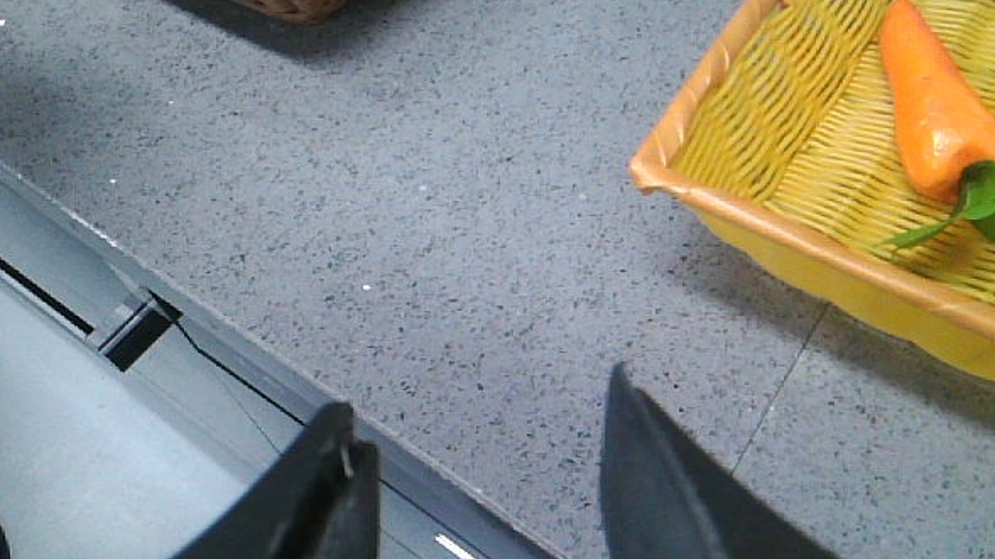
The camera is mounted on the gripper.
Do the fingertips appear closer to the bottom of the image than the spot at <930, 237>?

Yes.

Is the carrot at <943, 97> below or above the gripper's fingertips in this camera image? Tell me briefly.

The carrot at <943, 97> appears above the gripper's fingertips in the camera image.

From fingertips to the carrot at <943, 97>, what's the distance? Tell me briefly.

Close to 0.320 m.

